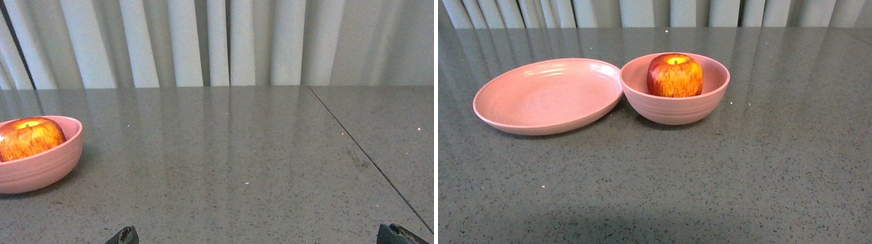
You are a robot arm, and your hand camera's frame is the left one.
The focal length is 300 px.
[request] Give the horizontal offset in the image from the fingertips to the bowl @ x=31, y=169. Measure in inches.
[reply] left 7.9 inches
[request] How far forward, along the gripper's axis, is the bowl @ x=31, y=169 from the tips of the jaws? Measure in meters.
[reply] 0.175 meters
